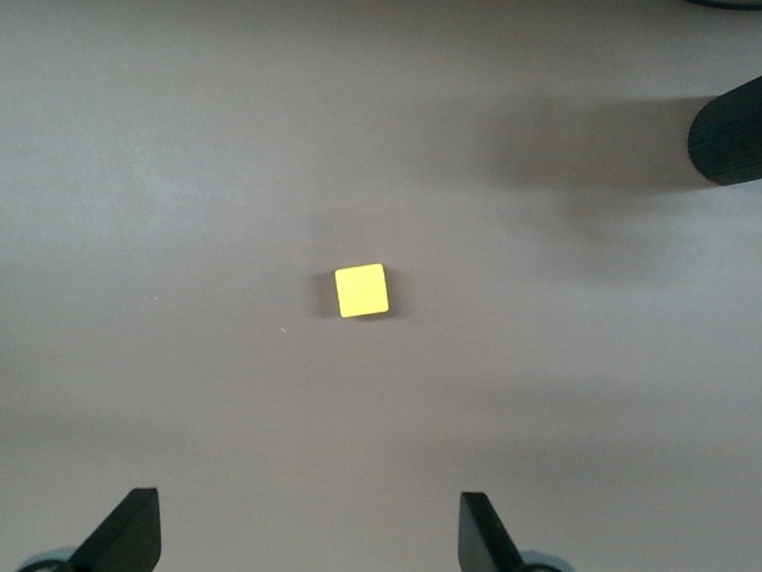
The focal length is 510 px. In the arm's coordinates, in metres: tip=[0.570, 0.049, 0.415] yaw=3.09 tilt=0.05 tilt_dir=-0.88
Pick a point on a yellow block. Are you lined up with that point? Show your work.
Yellow block: at (361, 284)
Spot straight below the gripper: (347, 342)
Offset right in the picture ≈ 0.017 m
Offset up in the picture ≈ 0.066 m
Picture right, in the arm's axes = (cos(yaw), sin(yaw)) = (cos(3.09), sin(3.09)) = (-0.999, 0.052)
Picture up, in the arm's axes = (-sin(yaw), cos(yaw)) = (-0.052, -0.999)
Move = offset right × picture right + offset up × picture up = 0.017 × (-0.999, 0.052) + 0.066 × (-0.052, -0.999) = (-0.020, -0.065) m
Goal = tip + move = (0.570, 0.049) + (-0.020, -0.065) = (0.550, -0.016) m
Length of the move = √((-0.020)² + (-0.065)²) = 0.068 m
Lined up (within 0.02 m)? 0.068 ≥ 0.02, so no
